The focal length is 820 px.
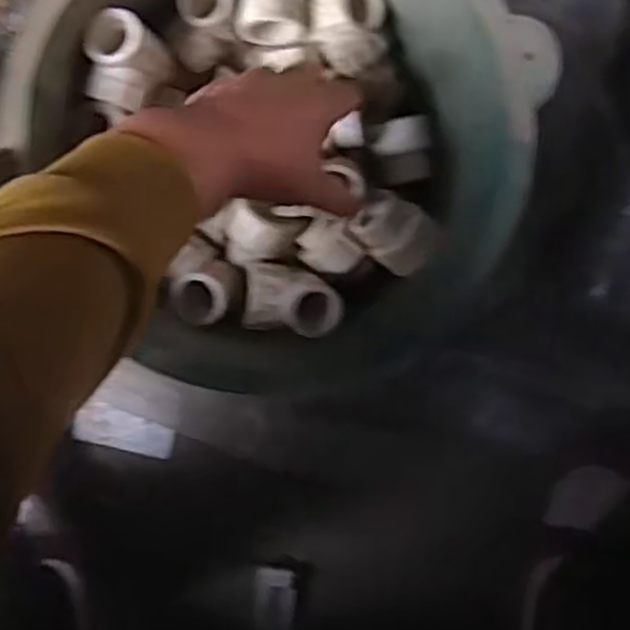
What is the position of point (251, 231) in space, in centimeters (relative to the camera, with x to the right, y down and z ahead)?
(-3.9, -5.1, 49.4)

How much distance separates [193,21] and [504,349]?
309 millimetres

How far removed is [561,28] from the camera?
54.2cm

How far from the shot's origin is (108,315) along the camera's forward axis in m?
0.303

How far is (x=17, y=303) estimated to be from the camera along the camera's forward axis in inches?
9.98

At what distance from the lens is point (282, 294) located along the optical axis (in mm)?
484

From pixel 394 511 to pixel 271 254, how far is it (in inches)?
9.09

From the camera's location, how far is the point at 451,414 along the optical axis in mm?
602

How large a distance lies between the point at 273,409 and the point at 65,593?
17.6 cm

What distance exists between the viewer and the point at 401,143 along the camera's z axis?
1.704 feet

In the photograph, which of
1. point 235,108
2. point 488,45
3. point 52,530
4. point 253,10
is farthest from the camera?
point 52,530

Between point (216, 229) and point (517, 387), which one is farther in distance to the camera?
point (517, 387)

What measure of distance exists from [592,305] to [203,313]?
276mm

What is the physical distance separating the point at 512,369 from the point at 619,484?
100mm

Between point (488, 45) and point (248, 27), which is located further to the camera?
point (248, 27)

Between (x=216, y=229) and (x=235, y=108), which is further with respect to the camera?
(x=216, y=229)

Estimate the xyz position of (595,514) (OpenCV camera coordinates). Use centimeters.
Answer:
(17.2, 12.1, 54.2)

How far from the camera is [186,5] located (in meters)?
0.492

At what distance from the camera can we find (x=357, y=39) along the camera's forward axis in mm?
498

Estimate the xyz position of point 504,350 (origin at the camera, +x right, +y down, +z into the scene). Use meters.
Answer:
(0.131, 0.023, 0.594)

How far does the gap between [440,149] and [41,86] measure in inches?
9.75

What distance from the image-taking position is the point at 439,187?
1.703ft

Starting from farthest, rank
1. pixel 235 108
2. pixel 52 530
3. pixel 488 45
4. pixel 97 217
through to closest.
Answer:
pixel 52 530, pixel 488 45, pixel 235 108, pixel 97 217
